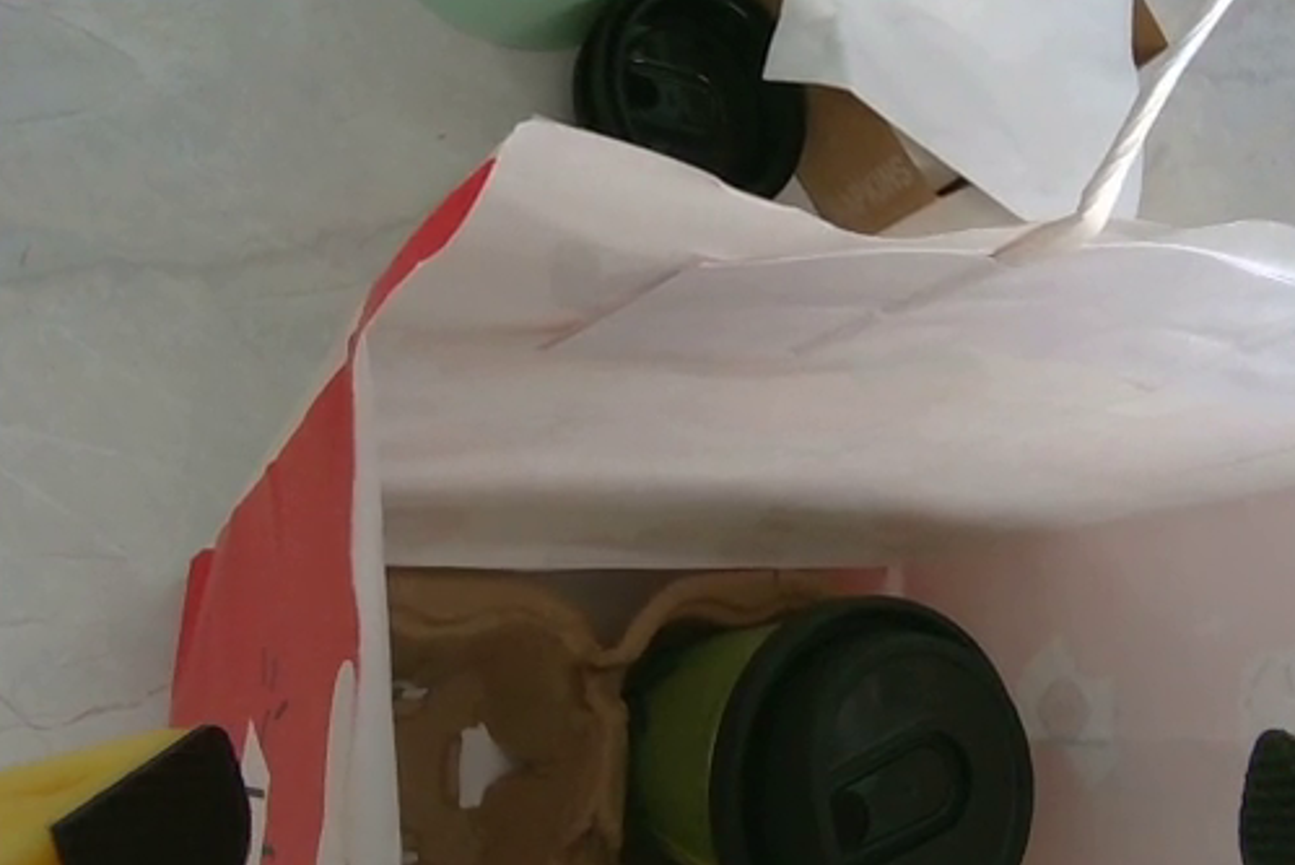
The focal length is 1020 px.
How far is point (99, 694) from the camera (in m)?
0.26
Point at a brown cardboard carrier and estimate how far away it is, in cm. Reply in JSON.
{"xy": [478, 790], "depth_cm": 30.3}
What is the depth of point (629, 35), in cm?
35.6
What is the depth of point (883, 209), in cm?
40.6
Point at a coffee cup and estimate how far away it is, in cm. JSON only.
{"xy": [842, 790], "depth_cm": 23.3}
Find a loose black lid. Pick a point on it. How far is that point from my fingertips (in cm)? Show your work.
Where the fingertips would meet: pixel (744, 786), depth ~ 9.3 cm
Loose black lid: pixel (691, 79), depth ~ 38.3 cm
Ahead = object depth - fingertip depth = 38.3 - 9.3 = 29.0 cm
Right of the fingertips ~ -1.7 cm
Down from the fingertips ~ -15.6 cm
Straight-line distance = sqrt(ahead**2 + right**2 + down**2) = sqrt(29.0**2 + (-1.7)**2 + (-15.6)**2) = 33.0 cm
